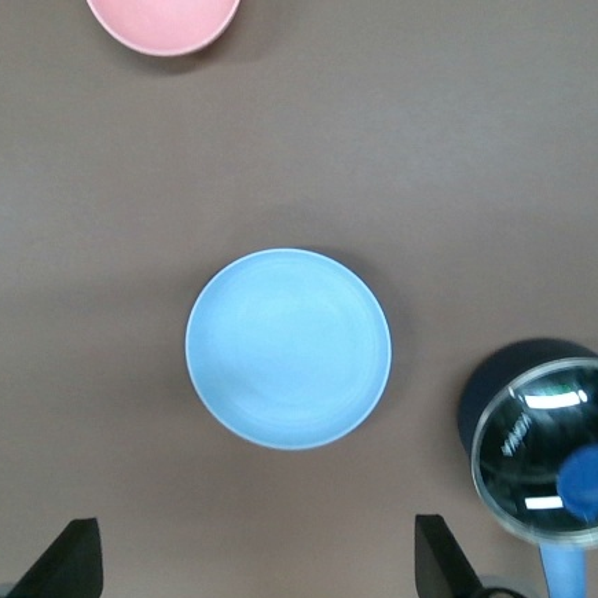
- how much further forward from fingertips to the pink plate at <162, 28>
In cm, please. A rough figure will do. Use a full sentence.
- The gripper's remaining advance to be level with the pink plate at <162, 28> is 32cm.
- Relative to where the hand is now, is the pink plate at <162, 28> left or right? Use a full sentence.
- Measured against the claw, the pink plate at <162, 28> lies left.
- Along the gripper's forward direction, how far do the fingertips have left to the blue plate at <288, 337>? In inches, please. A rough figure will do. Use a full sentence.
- The blue plate at <288, 337> lies ahead of the gripper tips, along the gripper axis, by 14in.
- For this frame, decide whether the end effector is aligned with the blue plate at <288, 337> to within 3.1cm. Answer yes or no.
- Yes
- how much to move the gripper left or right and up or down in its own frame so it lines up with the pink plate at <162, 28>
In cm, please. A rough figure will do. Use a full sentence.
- Aligning the claw with the pink plate at <162, 28> in the tool frame takes 10cm to the left and 28cm up.
